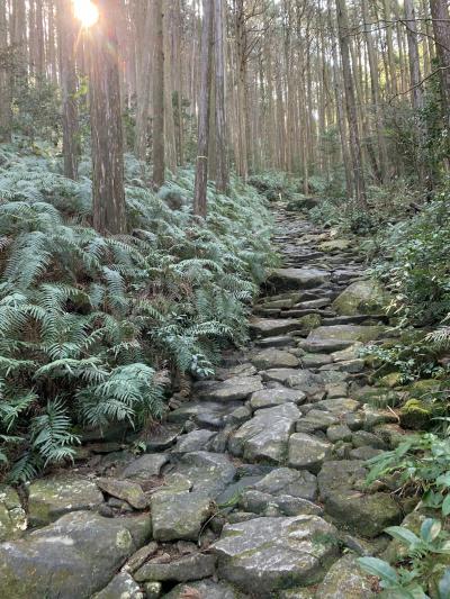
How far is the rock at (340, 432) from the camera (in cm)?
344.9
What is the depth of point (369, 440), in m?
3.273
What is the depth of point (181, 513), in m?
2.773
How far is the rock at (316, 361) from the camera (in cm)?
503.9
